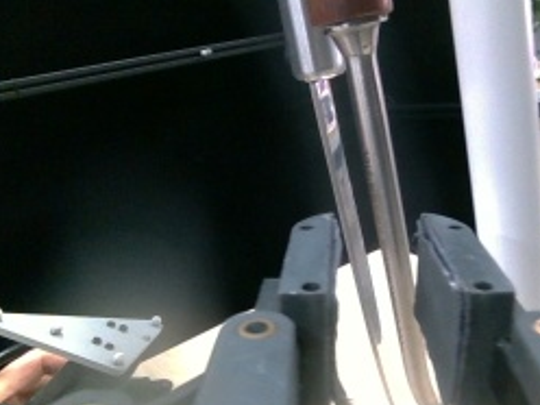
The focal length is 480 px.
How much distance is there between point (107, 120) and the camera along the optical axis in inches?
49.74

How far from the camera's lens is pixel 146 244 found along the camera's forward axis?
4.416 ft

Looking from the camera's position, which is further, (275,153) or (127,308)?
(275,153)

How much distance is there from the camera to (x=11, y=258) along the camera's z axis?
1.202 metres

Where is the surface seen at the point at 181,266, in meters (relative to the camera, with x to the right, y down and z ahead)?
(-0.247, 0.186, 1.400)

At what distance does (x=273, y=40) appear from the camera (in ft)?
4.687

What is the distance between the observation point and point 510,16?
0.353 feet

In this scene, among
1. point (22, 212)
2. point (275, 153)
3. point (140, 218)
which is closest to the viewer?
point (22, 212)

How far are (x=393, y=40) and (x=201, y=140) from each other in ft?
2.111

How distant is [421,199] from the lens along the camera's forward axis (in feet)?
4.869

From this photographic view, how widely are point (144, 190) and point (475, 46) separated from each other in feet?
4.172

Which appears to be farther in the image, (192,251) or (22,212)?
(192,251)

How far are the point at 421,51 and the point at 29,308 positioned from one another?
4.055 ft

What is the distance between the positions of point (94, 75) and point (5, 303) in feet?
1.937

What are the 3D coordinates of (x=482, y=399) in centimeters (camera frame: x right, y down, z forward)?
(3.6, 3.3, 7.5)

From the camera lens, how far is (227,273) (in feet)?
4.828

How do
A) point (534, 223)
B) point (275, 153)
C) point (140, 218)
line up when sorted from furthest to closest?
point (275, 153), point (140, 218), point (534, 223)

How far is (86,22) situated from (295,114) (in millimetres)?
618

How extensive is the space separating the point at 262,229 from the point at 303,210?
16.2 cm

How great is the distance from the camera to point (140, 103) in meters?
1.297

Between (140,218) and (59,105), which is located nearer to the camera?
(59,105)

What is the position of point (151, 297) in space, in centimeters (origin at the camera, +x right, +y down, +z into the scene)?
(-32.6, 26.7, 137.0)

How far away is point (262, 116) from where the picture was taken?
4.812ft
